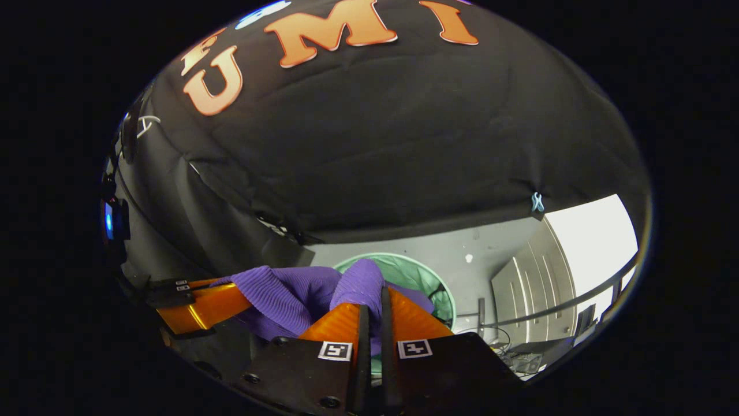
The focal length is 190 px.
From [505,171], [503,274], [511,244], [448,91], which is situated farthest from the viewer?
[511,244]

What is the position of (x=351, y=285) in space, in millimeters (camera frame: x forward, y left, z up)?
(130, 15, -63)

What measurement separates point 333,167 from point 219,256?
3.013 feet

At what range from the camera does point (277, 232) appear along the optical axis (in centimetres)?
92.7

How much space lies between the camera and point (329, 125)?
56.5cm

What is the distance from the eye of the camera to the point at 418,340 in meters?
0.07

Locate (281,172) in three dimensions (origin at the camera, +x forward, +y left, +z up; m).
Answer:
(0.685, 0.371, 0.188)

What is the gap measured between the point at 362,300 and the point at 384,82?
25.62 inches

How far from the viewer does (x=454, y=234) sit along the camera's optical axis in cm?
99.4

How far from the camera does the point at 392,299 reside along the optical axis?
0.12 meters

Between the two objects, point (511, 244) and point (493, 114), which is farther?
point (511, 244)

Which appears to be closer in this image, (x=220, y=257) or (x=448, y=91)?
(x=448, y=91)

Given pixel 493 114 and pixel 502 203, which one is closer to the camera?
pixel 493 114

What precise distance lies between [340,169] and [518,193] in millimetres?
1005

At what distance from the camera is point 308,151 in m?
0.63

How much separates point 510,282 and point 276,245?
1.16m

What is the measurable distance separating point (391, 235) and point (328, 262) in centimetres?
38.9

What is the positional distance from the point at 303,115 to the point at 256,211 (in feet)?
1.86

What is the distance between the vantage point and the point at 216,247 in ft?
2.50

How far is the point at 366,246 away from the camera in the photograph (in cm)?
100.1

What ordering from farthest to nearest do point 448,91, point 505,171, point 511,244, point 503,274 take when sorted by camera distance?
point 511,244, point 505,171, point 503,274, point 448,91

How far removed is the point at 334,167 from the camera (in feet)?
2.30

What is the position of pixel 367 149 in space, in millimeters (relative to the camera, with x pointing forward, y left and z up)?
(656, 14, 266)
